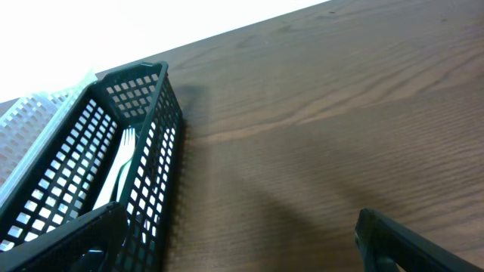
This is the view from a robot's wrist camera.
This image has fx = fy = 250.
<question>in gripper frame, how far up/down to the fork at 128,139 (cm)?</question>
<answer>8.0 cm down</answer>
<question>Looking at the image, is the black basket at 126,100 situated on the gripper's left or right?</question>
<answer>left</answer>
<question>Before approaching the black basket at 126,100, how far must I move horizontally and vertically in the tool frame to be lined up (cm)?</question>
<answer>17.0 cm left; 3.4 cm down</answer>
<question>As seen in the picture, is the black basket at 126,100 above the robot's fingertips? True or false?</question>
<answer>true</answer>
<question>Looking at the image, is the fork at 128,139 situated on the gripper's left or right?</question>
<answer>left</answer>
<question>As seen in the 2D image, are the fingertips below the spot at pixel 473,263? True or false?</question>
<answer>false</answer>
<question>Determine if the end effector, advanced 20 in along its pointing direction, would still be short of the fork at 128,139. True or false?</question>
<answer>false</answer>
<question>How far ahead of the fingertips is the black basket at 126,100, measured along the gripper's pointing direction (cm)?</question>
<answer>about 27.9 cm</answer>
